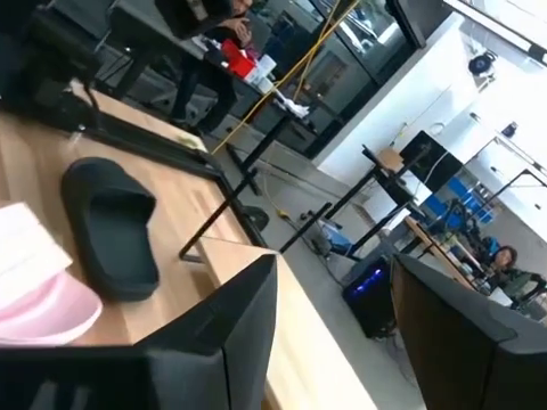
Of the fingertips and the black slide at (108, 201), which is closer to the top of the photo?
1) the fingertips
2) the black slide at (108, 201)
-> 2
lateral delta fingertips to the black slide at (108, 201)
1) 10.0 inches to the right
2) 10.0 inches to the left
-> 2
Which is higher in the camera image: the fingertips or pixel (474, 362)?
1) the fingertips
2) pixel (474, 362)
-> 1
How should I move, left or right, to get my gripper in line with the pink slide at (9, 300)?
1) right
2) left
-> 2
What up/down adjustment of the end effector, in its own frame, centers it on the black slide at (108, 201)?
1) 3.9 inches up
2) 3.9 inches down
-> 2
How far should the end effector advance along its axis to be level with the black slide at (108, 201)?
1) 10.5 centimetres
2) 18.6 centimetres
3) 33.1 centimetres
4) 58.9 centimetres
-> 3
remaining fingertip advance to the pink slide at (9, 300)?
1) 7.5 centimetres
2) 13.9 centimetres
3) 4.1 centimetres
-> 2
